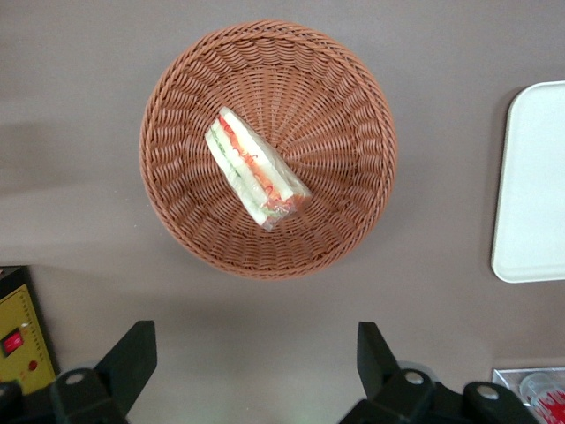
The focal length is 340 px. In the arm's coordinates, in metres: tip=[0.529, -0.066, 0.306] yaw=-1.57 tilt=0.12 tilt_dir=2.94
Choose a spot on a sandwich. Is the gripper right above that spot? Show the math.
Sandwich: pixel (256, 169)
Where the gripper would land: (275, 221)
Gap right in the image ≈ -0.020 m
Gap up in the image ≈ 0.046 m
Image right, in the arm's axes = (cos(yaw), sin(yaw)) = (cos(-1.57), sin(-1.57)) = (0.001, -1.000)
Image up, in the arm's axes = (-sin(yaw), cos(yaw)) = (1.000, 0.001)
Move = gap right * image right + gap up * image up = -0.020 * (0.001, -1.000) + 0.046 * (1.000, 0.001) = (0.046, 0.020) m
New position = tip + move = (0.529, -0.066) + (0.046, 0.020) = (0.575, -0.046) m
Length of the move = sqrt(0.046^2 + 0.020^2) = 0.050 m
Lined up (within 0.02 m)? 0.050 >= 0.02, so no
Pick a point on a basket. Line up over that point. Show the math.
Basket: pixel (344, 203)
Where the gripper would land: (275, 221)
Gap right in the image ≈ 0.083 m
Gap up in the image ≈ -0.010 m (as if seen from straight overhead; perspective puts the point's pixel above the landing spot)
Image right, in the arm's axes = (cos(yaw), sin(yaw)) = (cos(-1.57), sin(-1.57)) = (0.001, -1.000)
Image up, in the arm's axes = (-sin(yaw), cos(yaw)) = (1.000, 0.001)
Move = gap right * image right + gap up * image up = 0.083 * (0.001, -1.000) + (-0.010) * (1.000, 0.001) = (-0.010, -0.083) m
New position = tip + move = (0.529, -0.066) + (-0.010, -0.083) = (0.519, -0.149) m
Length of the move = sqrt((-0.010)^2 + (-0.083)^2) = 0.084 m
Lined up already (within 0.02 m)? 0.084 >= 0.02, so no
